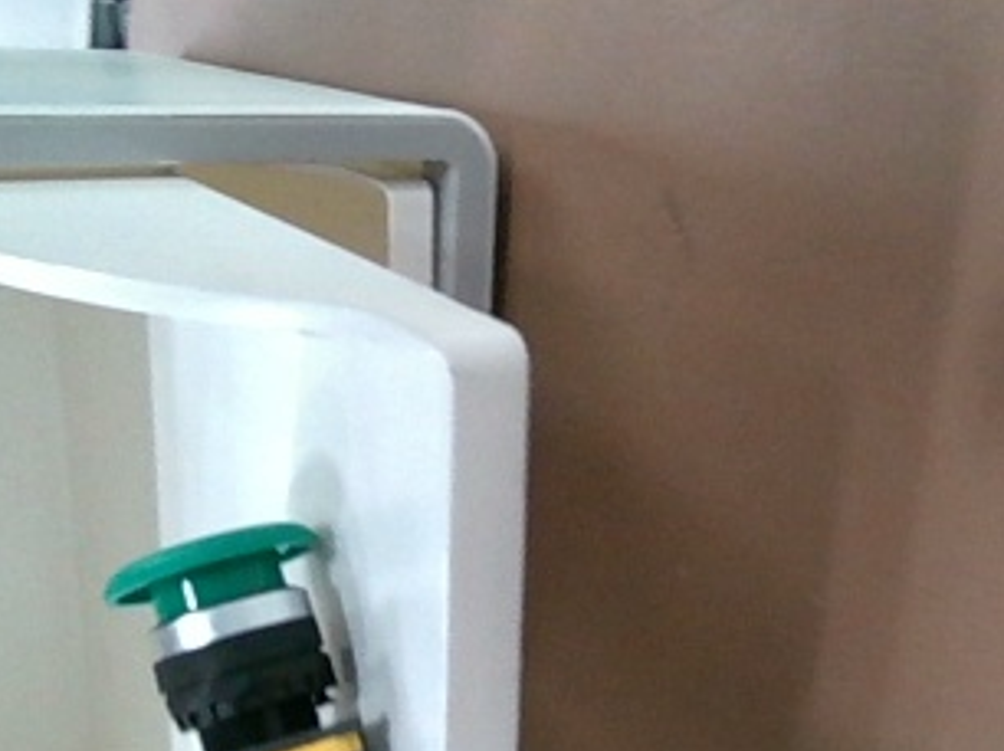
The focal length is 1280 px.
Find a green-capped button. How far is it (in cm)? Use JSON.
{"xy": [228, 565], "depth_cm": 22.8}
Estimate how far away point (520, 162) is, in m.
0.330
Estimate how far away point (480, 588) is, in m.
0.166
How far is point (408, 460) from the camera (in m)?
0.180
